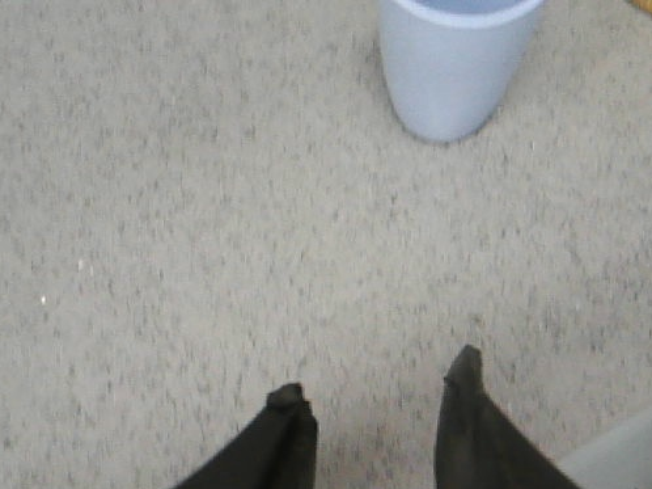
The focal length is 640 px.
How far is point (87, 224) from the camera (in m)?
0.341
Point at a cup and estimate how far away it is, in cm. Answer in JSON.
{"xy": [453, 53], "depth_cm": 27.9}
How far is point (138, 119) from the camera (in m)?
0.367
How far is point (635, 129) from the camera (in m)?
0.369
